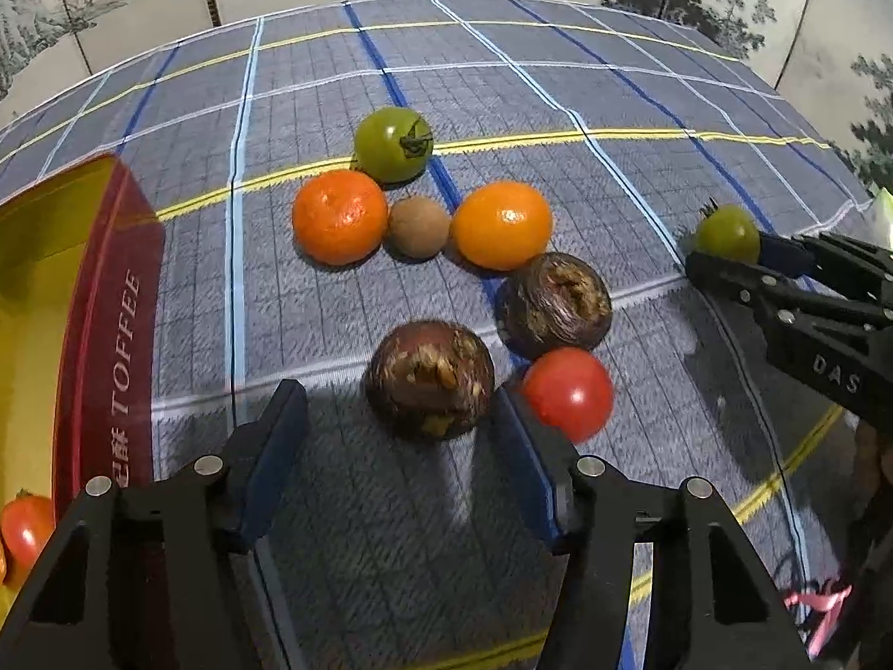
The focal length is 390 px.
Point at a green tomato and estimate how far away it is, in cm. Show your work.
Pixel: (391, 138)
Edges: (354, 145), (432, 145)
Size in pixels = 432 - 354 = 78 px
Real size ~ 3.5 cm
Depth = focal length * real size / size in pixels = 390 * 3.5 / 78 = 17.5 cm
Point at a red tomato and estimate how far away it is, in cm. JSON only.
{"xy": [565, 387], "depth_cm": 10.1}
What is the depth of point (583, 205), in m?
0.18
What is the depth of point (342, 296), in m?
0.15
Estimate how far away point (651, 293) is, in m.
0.15
